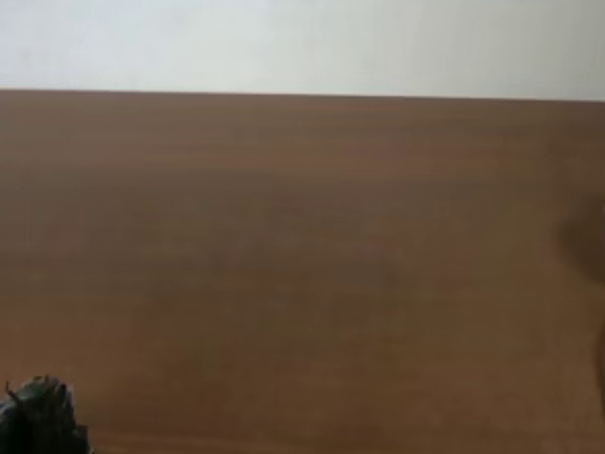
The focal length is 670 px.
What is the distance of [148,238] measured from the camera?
0.445 m

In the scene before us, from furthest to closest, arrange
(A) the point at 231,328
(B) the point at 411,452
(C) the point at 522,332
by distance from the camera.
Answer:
(A) the point at 231,328, (C) the point at 522,332, (B) the point at 411,452

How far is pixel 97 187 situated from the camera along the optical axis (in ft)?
1.662

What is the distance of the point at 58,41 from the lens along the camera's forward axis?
634 mm

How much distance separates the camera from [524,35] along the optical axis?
55.9 centimetres

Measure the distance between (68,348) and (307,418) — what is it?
13.5cm

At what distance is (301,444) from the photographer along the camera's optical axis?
30.2 centimetres

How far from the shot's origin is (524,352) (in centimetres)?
33.3

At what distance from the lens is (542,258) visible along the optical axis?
0.396 m

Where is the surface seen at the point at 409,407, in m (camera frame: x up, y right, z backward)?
(-0.084, 0.051, -0.313)

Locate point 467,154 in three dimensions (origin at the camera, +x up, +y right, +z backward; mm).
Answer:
(57, 131, -513)

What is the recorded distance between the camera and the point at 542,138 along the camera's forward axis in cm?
52.5

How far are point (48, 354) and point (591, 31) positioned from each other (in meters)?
0.486

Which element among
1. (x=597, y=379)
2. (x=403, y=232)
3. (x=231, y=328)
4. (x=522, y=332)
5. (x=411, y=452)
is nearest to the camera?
(x=411, y=452)

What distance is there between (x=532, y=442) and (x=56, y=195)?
364mm

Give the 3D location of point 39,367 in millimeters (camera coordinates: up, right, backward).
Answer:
(-68, -128, -356)

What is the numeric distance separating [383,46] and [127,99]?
0.801ft

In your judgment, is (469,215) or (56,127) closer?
(469,215)

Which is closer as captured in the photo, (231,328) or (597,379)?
(597,379)

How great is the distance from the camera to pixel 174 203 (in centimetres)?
48.0

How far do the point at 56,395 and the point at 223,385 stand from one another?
9.58 inches

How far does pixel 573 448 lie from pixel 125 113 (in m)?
0.473

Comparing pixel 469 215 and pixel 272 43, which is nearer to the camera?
pixel 469 215
